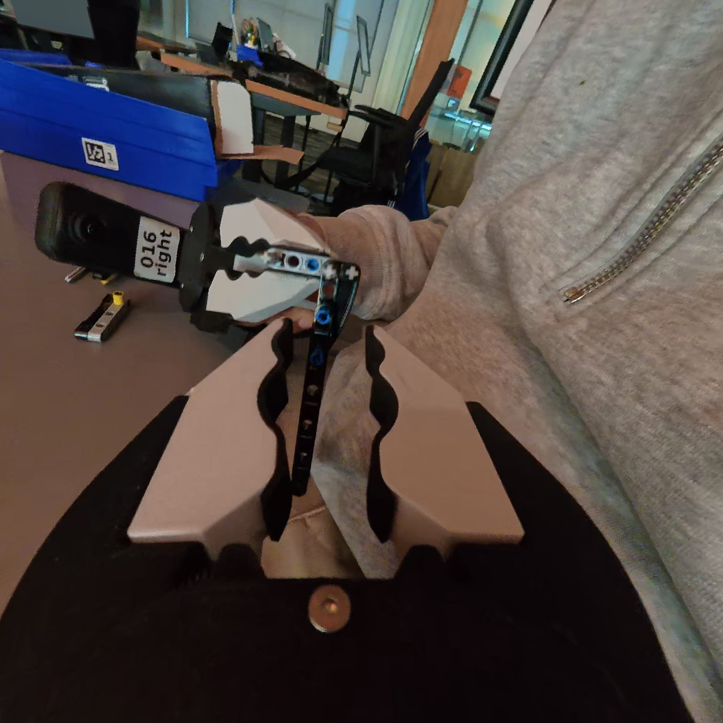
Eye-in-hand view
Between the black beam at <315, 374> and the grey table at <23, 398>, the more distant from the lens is the grey table.
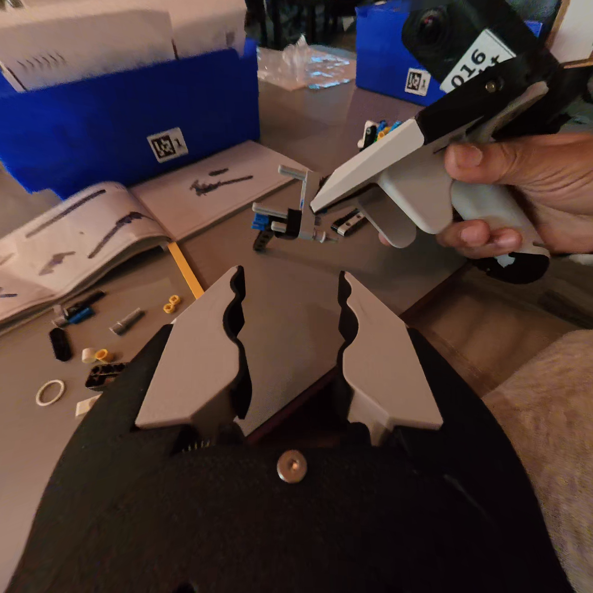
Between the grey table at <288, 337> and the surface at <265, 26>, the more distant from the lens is the surface at <265, 26>.
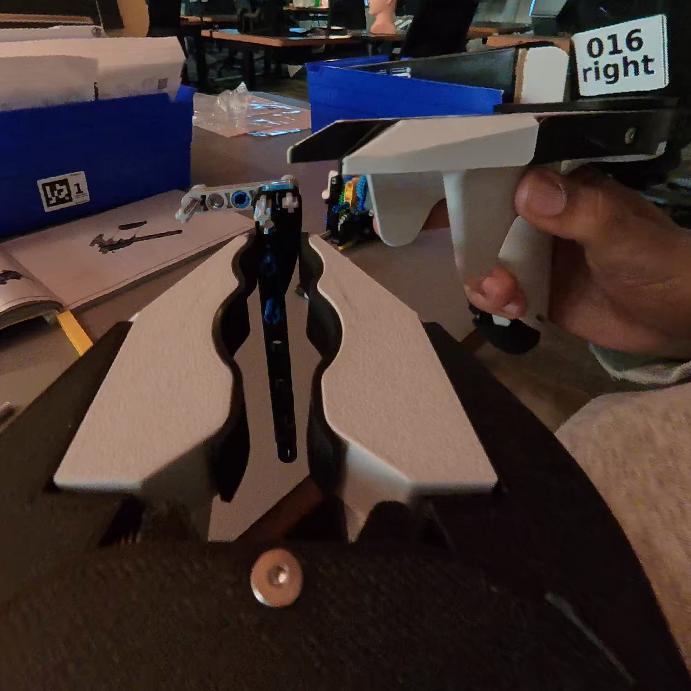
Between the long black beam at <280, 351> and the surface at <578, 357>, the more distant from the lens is the surface at <578, 357>.
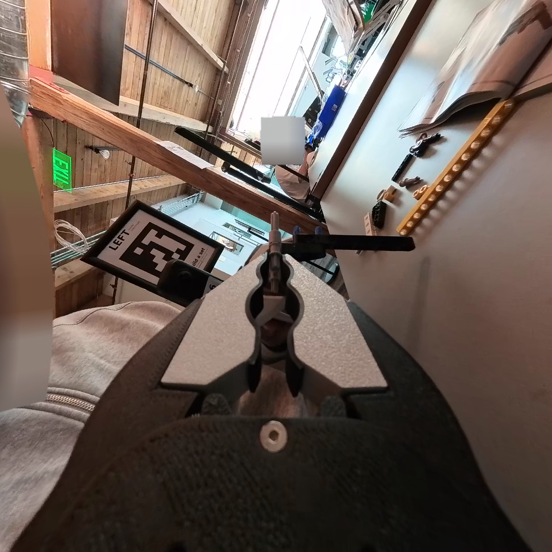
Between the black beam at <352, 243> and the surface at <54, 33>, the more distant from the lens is the surface at <54, 33>.
